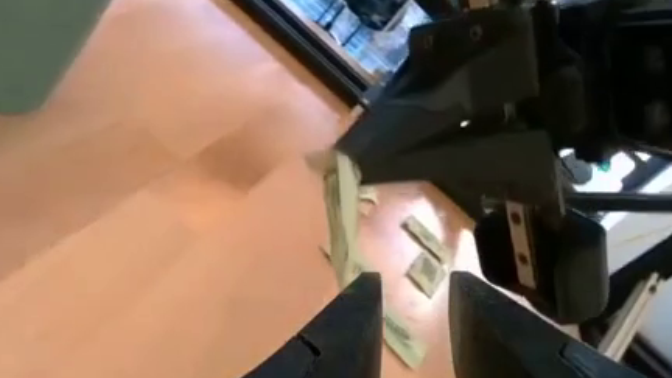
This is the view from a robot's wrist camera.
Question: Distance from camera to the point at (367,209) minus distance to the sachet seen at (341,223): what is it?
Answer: ~35.3 cm.

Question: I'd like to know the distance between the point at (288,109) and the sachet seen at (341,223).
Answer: ~40.4 cm.

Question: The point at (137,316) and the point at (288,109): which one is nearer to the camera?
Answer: The point at (137,316).

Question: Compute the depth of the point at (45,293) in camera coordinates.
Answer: ~23.9 cm.

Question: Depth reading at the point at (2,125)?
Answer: ~28.9 cm.

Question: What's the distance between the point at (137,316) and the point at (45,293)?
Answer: ~4.4 cm.

